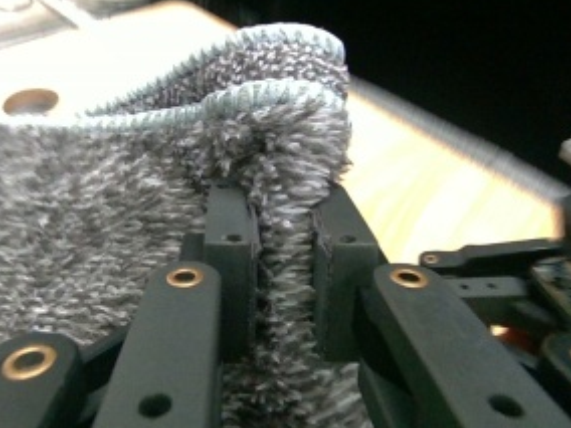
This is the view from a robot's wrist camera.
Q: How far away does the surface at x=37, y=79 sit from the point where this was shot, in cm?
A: 38.4 cm
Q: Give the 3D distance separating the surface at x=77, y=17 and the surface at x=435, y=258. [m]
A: 1.945 m
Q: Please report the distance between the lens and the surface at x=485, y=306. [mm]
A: 178 mm
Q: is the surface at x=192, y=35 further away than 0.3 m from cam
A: yes
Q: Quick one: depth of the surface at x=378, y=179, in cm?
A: 37.4 cm
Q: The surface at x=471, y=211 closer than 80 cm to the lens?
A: yes
